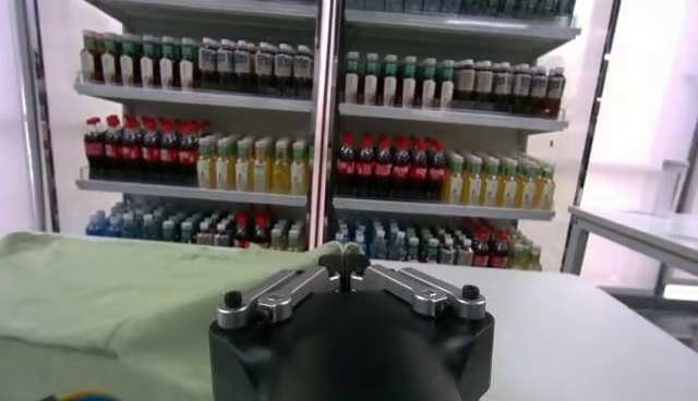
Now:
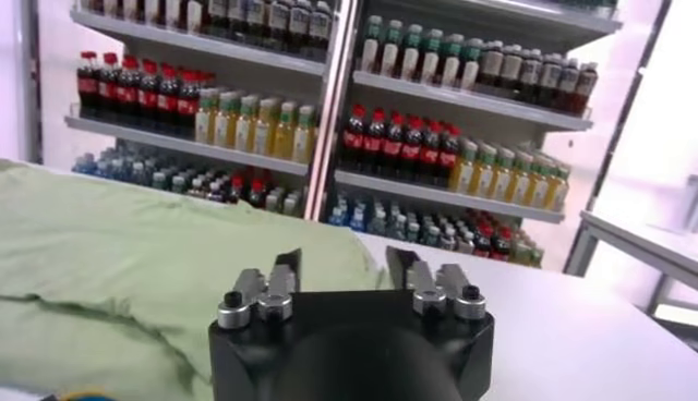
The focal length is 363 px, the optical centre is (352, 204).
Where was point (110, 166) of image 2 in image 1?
[122, 220]
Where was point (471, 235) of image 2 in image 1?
[470, 242]
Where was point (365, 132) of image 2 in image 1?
[357, 158]
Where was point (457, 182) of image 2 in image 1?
[449, 194]
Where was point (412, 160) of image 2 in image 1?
[404, 179]
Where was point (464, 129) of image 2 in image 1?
[448, 143]
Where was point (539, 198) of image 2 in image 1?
[528, 199]
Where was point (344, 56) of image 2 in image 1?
[328, 91]
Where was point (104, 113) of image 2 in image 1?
[111, 173]
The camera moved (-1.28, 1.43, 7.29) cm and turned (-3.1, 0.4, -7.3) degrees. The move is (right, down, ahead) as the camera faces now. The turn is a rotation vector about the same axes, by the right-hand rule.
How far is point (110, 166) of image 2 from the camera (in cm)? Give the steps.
Match in image 1: (122, 220)
Lens distortion: small
Without the rotation = (122, 220) rotated by (3.1, -0.4, 7.3) degrees = (119, 171)
Shift in x = 119 − 110 = 9 px, too small to triangulate
Depth ≈ 138.2 cm
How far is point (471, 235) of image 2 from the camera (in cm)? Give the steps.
Match in image 1: (470, 242)
Lens distortion: small
Without the rotation = (470, 242) rotated by (3.1, -0.4, 7.3) degrees = (462, 237)
Shift in x = 462 − 471 = -9 px, too small to triangulate
Depth ≈ 138.9 cm
